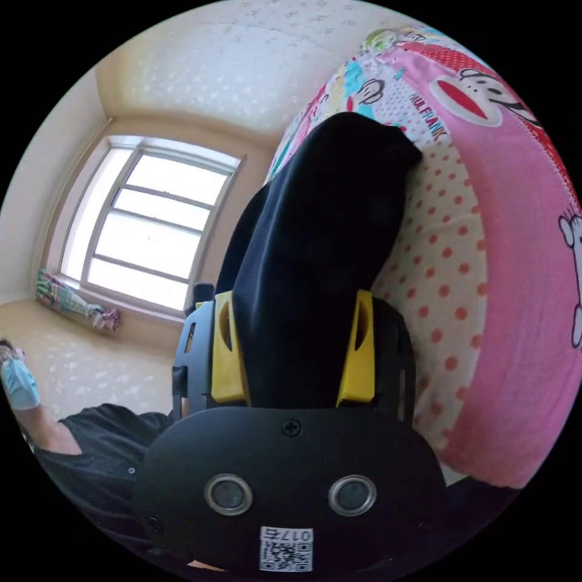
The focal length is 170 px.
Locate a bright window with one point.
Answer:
[151, 224]

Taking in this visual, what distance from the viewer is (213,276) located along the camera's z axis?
1.475 meters
